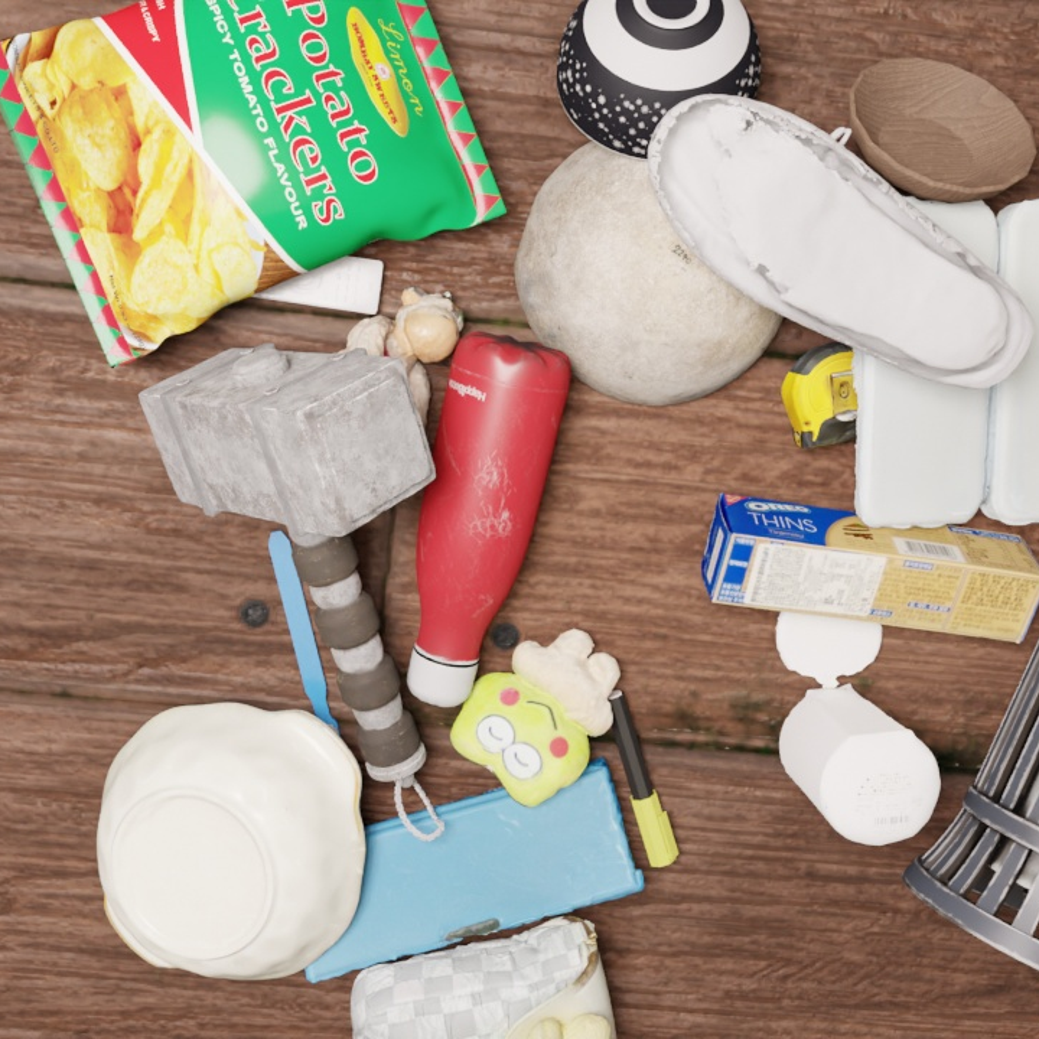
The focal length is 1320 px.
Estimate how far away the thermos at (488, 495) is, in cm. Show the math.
Edge pixels: (519, 341), (427, 704)
Actual span across the line of sight: about 23.5 cm
Span in the image = sqrt((519 - 427)^2 + (704 - 341)^2) = 374 px
Depth = focal length * actual span / span in the image = 1320 * 23.5 / 374 = 82.9 cm
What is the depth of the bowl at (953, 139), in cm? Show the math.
Edge pixels: (850, 127), (1032, 128)
Actual span across the line of sight: about 11.1 cm
Span in the image = sqrt((1032 - 850)^2 + (128 - 127)^2) = 182 px
Depth = focal length * actual span / span in the image = 1320 * 11.1 / 182 = 80.5 cm
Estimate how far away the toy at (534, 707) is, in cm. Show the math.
Edge pixels: (587, 633), (475, 763)
Actual span across the line of sight: about 11.3 cm
Span in the image = sqrt((587 - 475)^2 + (763 - 633)^2) = 172 px
Depth = focal length * actual span / span in the image = 1320 * 11.3 / 172 = 86.7 cm
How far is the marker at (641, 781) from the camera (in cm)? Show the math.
Edge pixels: (616, 690), (667, 866)
Actual span across the line of sight: about 12.4 cm
Span in the image = sqrt((667 - 616)^2 + (866 - 690)^2) = 183 px
Depth = focal length * actual span / span in the image = 1320 * 12.4 / 183 = 89.4 cm
